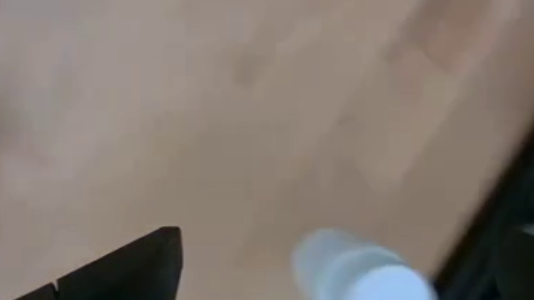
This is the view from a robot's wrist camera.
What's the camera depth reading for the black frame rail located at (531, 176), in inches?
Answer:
9.9 inches or so.
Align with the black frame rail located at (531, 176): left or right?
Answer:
Right, that's it.
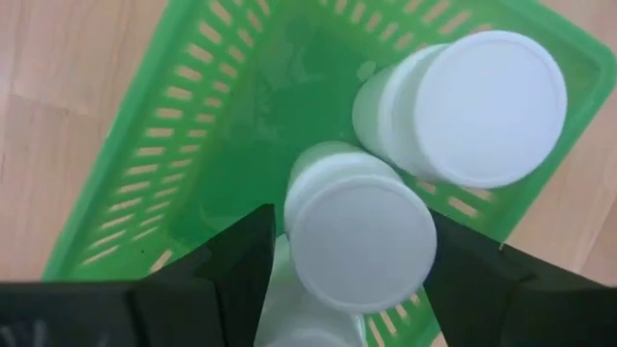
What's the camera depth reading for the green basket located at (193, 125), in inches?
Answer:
5.1 inches or so.
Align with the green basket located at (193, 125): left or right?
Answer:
Left, that's it.
